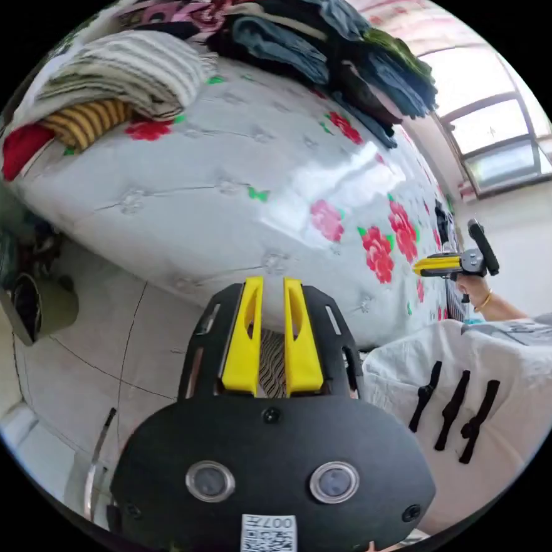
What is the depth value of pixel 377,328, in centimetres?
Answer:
21.5
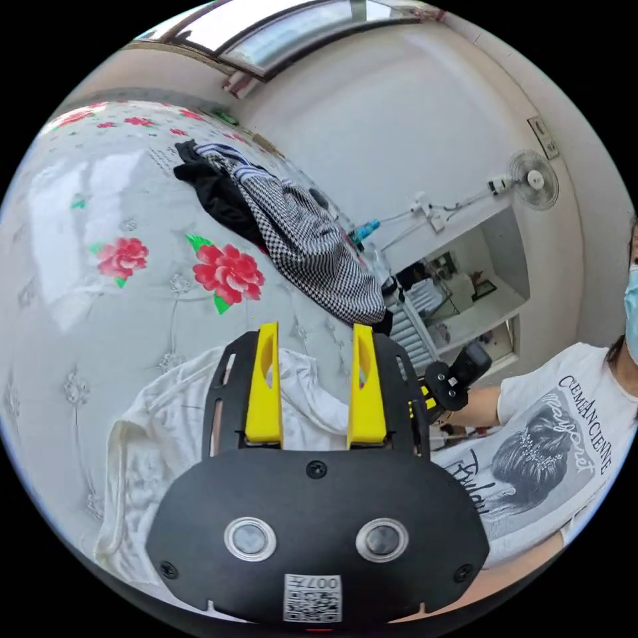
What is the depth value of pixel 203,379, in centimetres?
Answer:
18.1
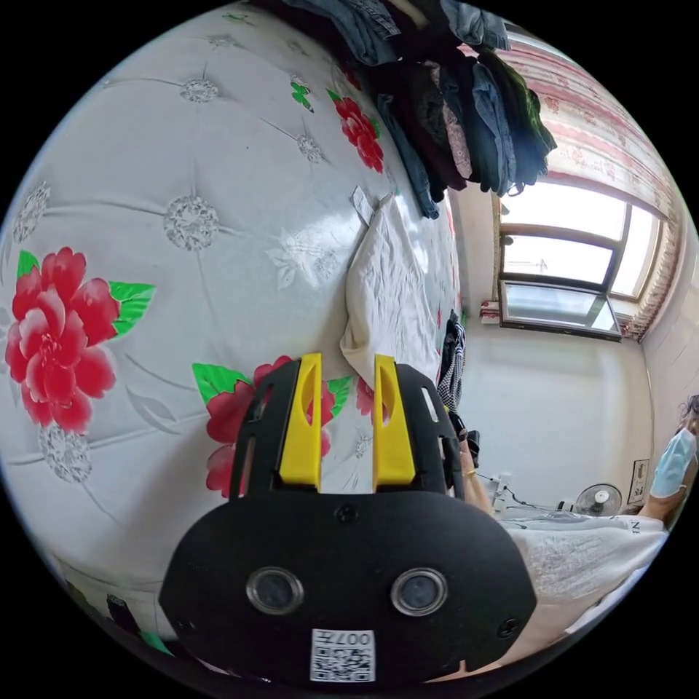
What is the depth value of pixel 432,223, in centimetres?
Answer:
59.2
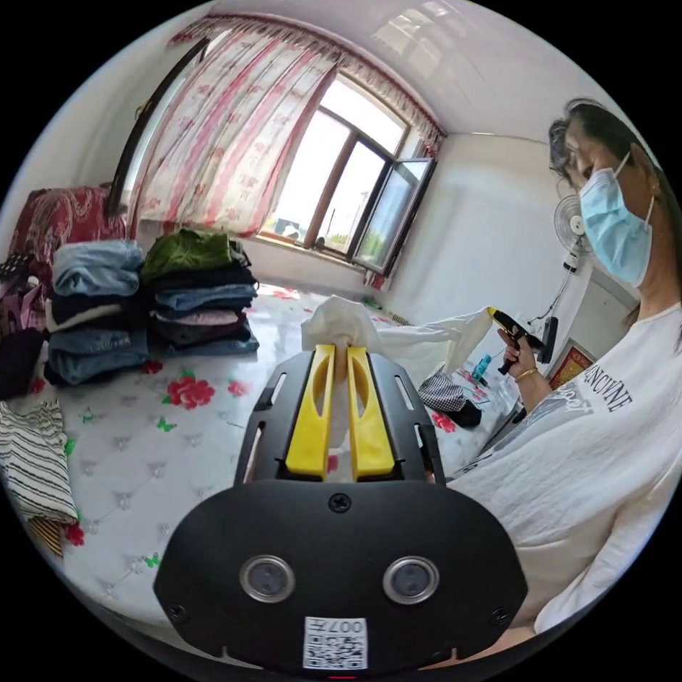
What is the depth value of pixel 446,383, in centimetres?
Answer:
98.8
